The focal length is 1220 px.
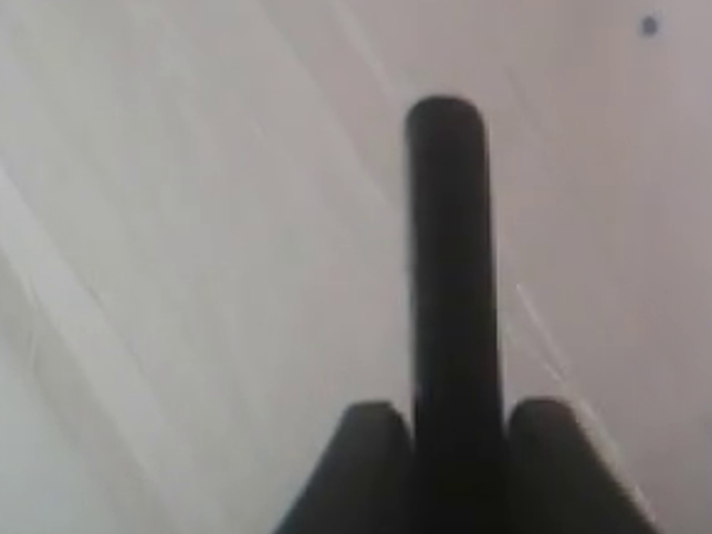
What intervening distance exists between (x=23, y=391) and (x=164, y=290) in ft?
0.777

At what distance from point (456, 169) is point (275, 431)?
2.123 feet

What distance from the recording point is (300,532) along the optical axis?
0.095 meters

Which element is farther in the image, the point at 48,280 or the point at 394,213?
the point at 48,280

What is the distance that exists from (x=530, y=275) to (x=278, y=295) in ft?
0.588

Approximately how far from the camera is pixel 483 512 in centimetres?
10.8

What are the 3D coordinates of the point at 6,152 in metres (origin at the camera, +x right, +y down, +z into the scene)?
(-0.229, -0.076, 0.815)

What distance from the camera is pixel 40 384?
0.925 m

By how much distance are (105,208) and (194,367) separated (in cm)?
11.4

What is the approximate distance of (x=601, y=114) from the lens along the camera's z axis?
1.662 feet

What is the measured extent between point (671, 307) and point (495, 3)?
0.502ft

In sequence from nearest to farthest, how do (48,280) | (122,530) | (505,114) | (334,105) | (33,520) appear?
(505,114), (334,105), (48,280), (122,530), (33,520)

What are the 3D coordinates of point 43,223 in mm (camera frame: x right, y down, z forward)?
(-206, -30, 824)

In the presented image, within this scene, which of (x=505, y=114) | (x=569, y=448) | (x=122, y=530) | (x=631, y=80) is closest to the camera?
(x=569, y=448)

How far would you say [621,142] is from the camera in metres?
0.506

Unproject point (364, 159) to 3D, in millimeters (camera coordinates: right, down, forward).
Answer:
(4, -54, 604)

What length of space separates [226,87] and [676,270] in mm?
262

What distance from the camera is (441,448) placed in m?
0.110

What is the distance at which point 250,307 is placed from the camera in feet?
2.354

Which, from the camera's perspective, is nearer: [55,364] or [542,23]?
[542,23]

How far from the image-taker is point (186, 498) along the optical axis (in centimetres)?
86.1

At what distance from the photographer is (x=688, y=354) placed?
1.750 feet

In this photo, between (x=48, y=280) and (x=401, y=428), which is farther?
(x=48, y=280)
